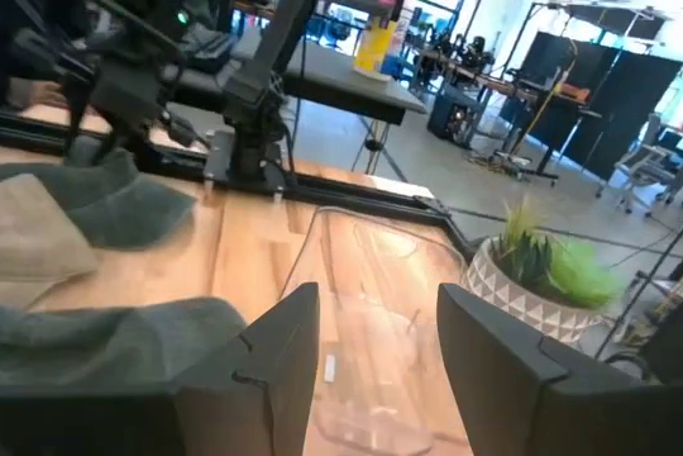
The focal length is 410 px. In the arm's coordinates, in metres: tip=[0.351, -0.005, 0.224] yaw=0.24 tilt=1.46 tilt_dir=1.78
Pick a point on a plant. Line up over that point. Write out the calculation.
Plant: pixel (544, 274)
Going straight down, the gripper lands: below the image
Error right in the image ≈ 0.213 m
Error up in the image ≈ 0.236 m
Image right, in the arm's axes = (cos(yaw), sin(yaw)) = (cos(0.24), sin(0.24)) = (0.971, 0.238)
Image up, in the arm's axes = (-sin(yaw), cos(yaw)) = (-0.238, 0.971)
Move = error right × image right + error up × image up = 0.213 × (0.971, 0.238) + 0.236 × (-0.238, 0.971) = (0.151, 0.280) m
Goal = tip + move = (0.351, -0.005) + (0.151, 0.280) = (0.502, 0.275) m
Length of the move = √(0.151² + 0.280²) = 0.318 m
Lined up before moving (within 0.02 m)? 0.318 ≥ 0.02, so no
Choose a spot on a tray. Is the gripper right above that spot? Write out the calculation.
Tray: pixel (371, 304)
Going straight down, the gripper lands: below the image
Error right in the image ≈ 0.092 m
Error up in the image ≈ 0.318 m
Image right, in the arm's axes = (cos(yaw), sin(yaw)) = (cos(0.24), sin(0.24)) = (0.971, 0.238)
Image up, in the arm's axes = (-sin(yaw), cos(yaw)) = (-0.238, 0.971)
Move = error right × image right + error up × image up = 0.092 × (0.971, 0.238) + 0.318 × (-0.238, 0.971) = (0.014, 0.331) m
Goal = tip + move = (0.351, -0.005) + (0.014, 0.331) = (0.365, 0.326) m
Length of the move = √(0.014² + 0.331²) = 0.331 m
Lined up (within 0.02 m)? 0.331 ≥ 0.02, so no
